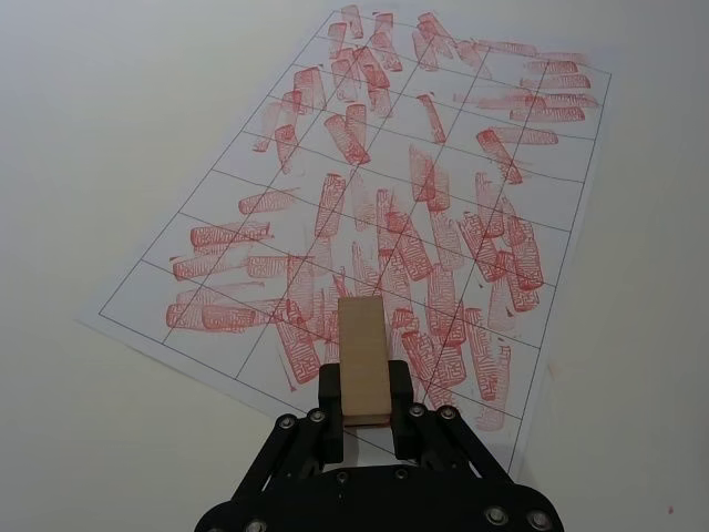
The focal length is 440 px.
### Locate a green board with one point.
green board not visible

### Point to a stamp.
column 363, row 357

